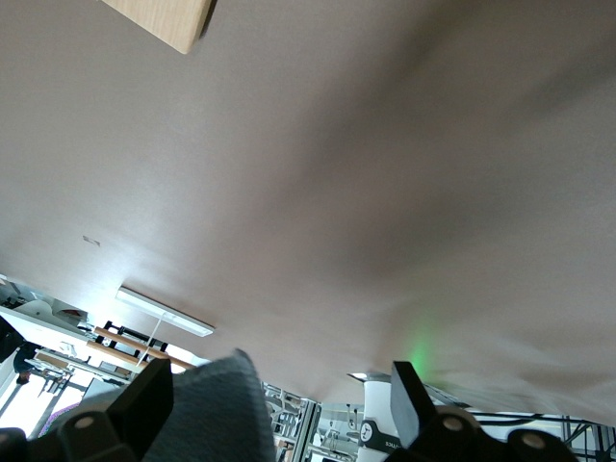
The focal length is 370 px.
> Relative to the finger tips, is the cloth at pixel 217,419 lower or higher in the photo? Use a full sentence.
The cloth at pixel 217,419 is lower in the photo.
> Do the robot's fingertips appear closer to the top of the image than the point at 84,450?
Yes.
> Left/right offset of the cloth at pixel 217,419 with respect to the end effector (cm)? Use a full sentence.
Centering the tool tip on the cloth at pixel 217,419 calls for a sideways translation of 3.0 cm left.
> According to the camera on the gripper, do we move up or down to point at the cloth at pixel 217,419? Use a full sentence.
In the camera picture, the vertical way to aim at the cloth at pixel 217,419 is down.
